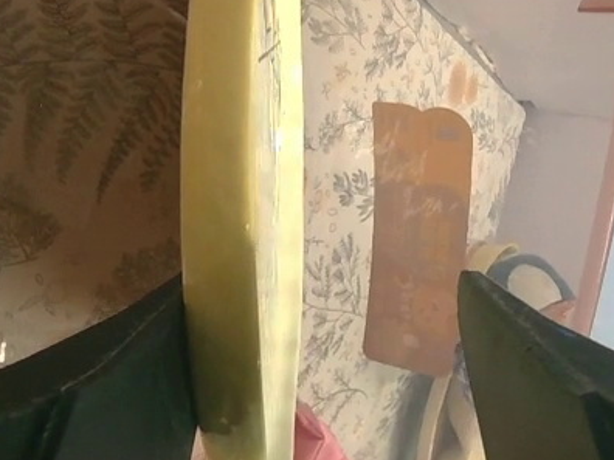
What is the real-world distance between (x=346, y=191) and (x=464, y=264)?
4.60 inches

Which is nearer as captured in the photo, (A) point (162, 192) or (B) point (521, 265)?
(A) point (162, 192)

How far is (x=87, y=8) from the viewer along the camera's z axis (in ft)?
0.665

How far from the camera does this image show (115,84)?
22.0cm

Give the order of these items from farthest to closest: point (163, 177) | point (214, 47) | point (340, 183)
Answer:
point (340, 183) > point (163, 177) > point (214, 47)

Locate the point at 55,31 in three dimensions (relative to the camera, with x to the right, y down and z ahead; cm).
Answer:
(-8.0, -6.3, 19.5)

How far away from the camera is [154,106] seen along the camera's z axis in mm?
237

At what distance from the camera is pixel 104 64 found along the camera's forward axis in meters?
0.214

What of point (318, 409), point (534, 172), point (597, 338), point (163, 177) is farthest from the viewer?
point (534, 172)

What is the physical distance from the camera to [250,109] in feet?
0.348

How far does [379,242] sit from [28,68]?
0.593 feet

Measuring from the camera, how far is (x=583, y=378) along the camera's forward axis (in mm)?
78

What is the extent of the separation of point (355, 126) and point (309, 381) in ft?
0.557

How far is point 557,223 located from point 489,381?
0.685m

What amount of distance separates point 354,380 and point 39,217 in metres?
0.315

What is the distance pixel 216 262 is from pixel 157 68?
14.6cm

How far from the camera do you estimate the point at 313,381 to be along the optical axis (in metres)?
0.413

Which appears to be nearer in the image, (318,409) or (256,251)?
(256,251)

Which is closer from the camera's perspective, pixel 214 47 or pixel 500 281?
pixel 214 47

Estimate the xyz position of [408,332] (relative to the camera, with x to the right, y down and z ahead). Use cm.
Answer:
(5.3, 5.3, 31.8)

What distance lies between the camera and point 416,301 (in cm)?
30.8

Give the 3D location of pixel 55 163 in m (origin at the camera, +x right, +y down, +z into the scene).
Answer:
(-0.085, -0.023, 0.208)

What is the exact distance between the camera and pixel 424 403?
1.899 ft
